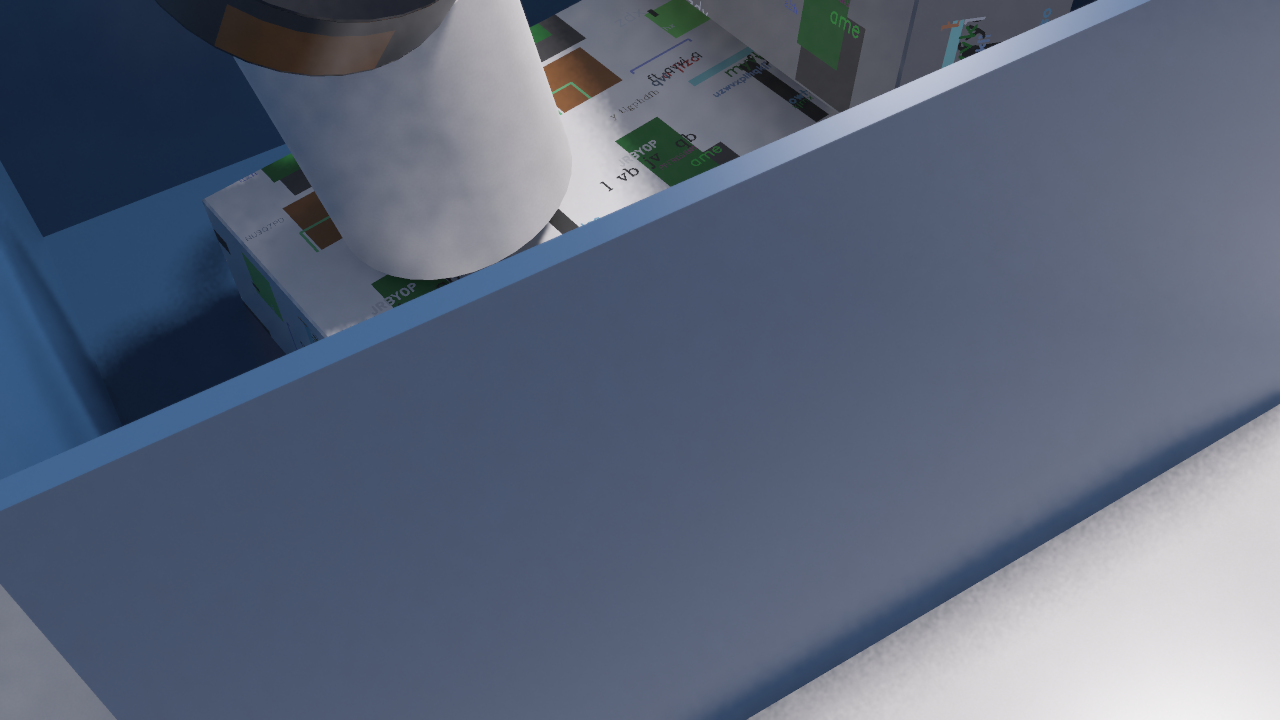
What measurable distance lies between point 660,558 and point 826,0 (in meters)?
0.19

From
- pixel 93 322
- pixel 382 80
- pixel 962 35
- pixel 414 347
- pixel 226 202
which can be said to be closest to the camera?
pixel 414 347

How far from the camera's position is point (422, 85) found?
0.34 metres

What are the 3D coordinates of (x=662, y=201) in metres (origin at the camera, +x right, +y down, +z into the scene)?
(0.003, -0.024, 0.193)

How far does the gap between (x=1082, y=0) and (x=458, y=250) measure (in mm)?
284

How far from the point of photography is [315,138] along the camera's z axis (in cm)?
34.9

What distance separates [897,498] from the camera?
31.6cm

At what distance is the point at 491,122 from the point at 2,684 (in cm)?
22.0

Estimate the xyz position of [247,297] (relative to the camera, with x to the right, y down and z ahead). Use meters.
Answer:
(-0.137, -0.022, 0.454)

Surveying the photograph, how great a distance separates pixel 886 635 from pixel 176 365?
25.7 cm

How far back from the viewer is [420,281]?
0.40 metres

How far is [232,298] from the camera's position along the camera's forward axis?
0.47 metres

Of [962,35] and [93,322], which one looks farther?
[93,322]

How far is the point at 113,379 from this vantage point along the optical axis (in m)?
0.45

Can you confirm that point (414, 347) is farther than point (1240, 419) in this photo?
No

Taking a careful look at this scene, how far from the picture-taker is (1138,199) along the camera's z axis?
0.888 ft

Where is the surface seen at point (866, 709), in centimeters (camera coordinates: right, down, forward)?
(6.5, 10.1, 37.4)

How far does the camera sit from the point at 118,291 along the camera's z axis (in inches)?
18.67

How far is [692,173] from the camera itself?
16.82 inches

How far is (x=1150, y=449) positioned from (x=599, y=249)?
26.6cm

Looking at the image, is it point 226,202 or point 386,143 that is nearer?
point 386,143

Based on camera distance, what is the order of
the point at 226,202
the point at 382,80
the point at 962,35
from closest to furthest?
the point at 382,80, the point at 962,35, the point at 226,202

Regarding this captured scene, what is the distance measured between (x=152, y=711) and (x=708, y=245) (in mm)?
117
